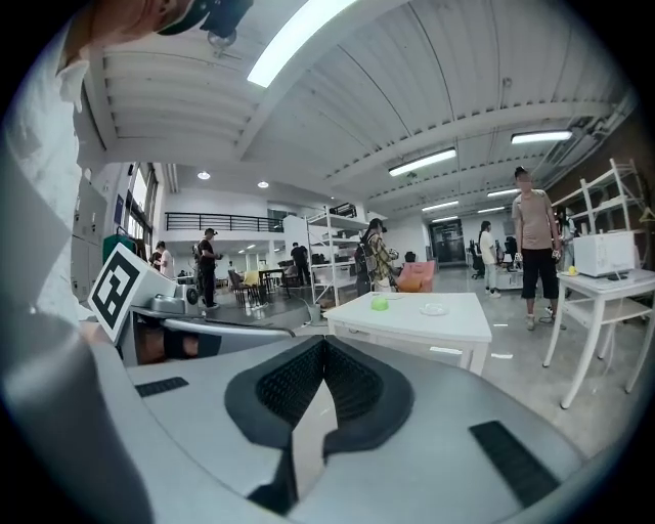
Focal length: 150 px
From where the picture was taken, the vegetable at pixel [381, 302] is about 0.84 m away.
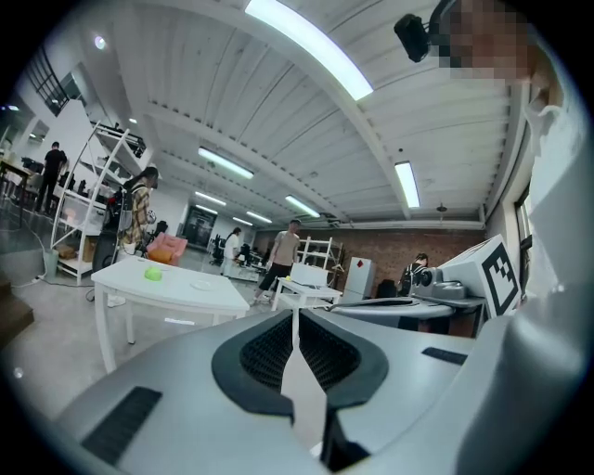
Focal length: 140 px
From where the picture was taken, the surface at [195, 203] is about 5.33 m away.
